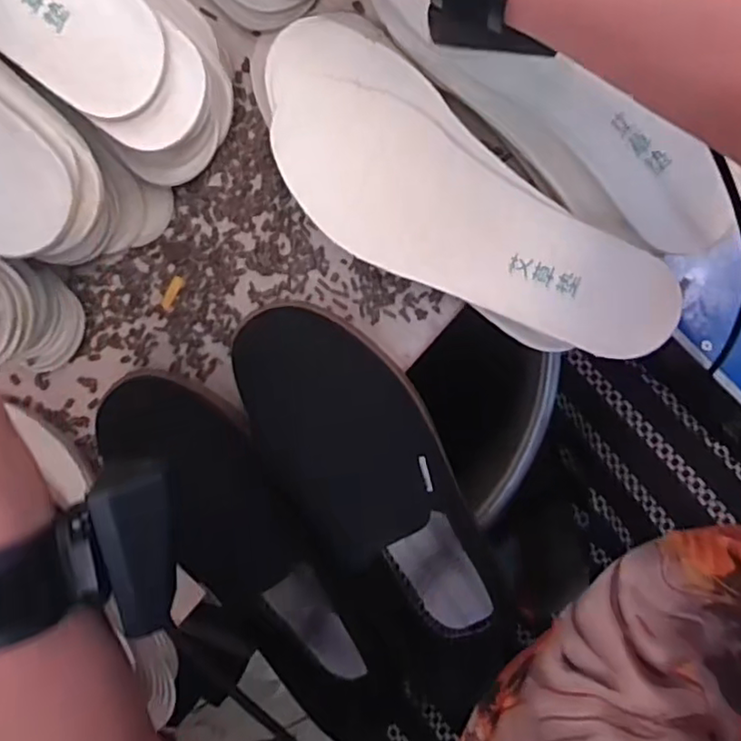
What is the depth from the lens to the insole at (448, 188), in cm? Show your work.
Edges: (270, 47), (650, 353)
Real size across the view ≈ 28.6 cm
Size in the image = √((650 - 270)² + (353 - 47)²) = 488 px
Focal length ≈ 630 px
Depth = focal length × real size / size in the image = 630 × 28.6 / 488 = 36.9 cm
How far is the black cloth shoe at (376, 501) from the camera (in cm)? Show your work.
Edges: (264, 309), (493, 674)
Real size across the view ≈ 28.2 cm
Size in the image = √((493 - 264)² + (674 - 309)²) = 431 px
Depth = focal length × real size / size in the image = 630 × 28.2 / 431 = 41.2 cm
